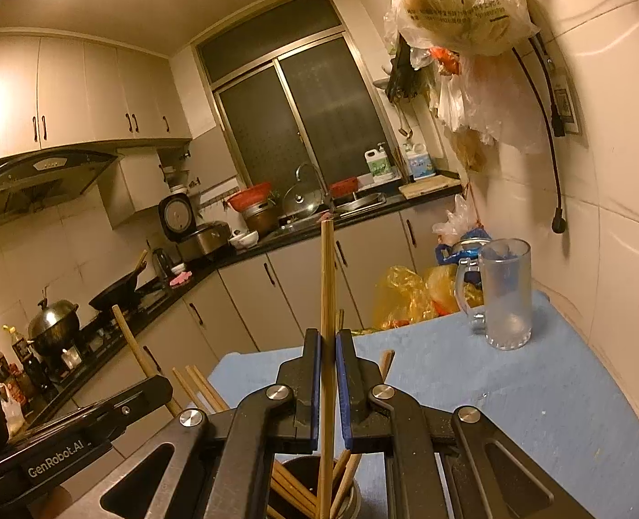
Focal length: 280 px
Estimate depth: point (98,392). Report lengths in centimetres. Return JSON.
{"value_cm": 67}
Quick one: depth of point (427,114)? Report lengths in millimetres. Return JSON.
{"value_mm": 1241}
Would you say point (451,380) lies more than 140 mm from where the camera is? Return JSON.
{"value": true}
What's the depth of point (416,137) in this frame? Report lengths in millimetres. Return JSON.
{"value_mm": 1538}
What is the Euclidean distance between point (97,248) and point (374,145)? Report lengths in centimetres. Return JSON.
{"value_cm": 191}
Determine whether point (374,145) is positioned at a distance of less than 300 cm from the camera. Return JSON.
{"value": true}
